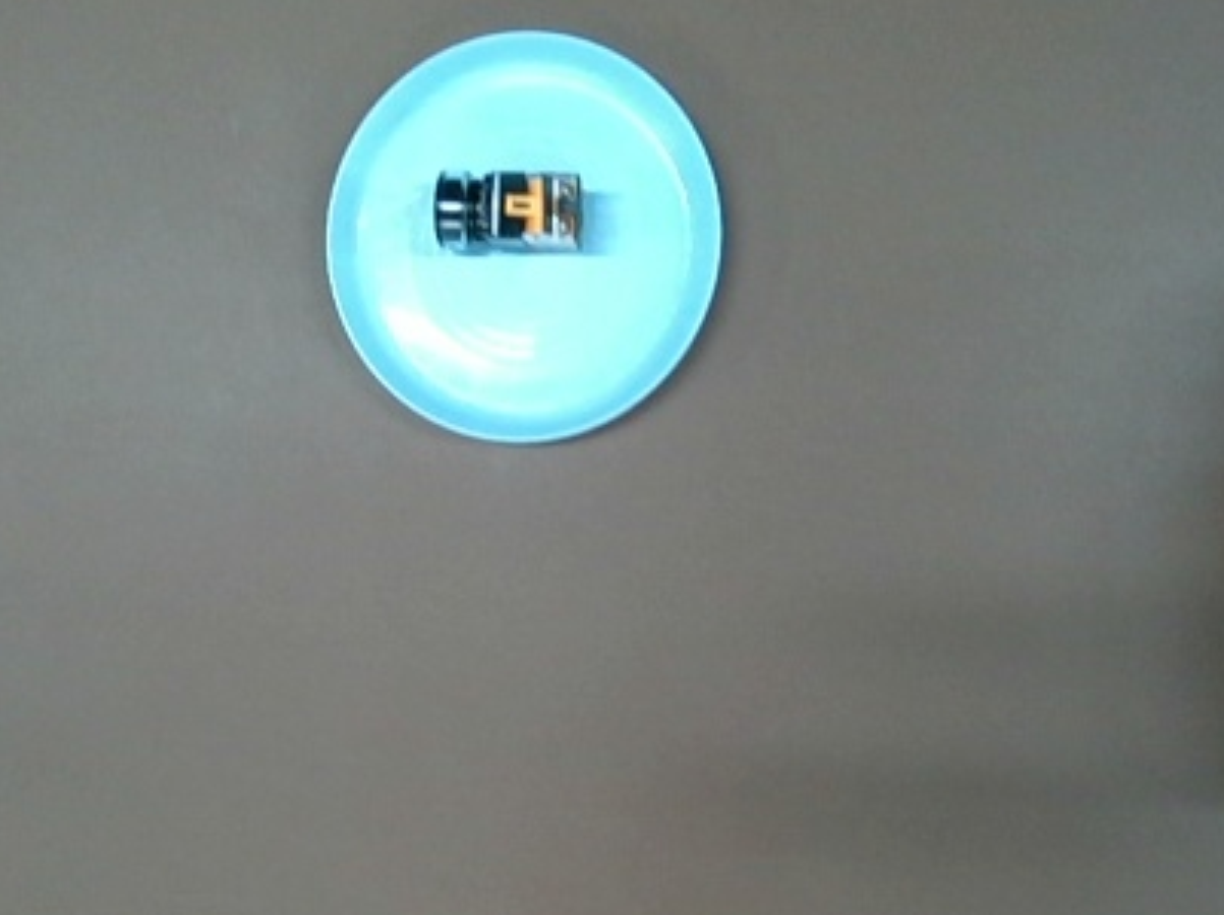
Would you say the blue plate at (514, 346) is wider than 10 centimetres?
Yes.
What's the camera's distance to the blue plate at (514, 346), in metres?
0.571 metres.
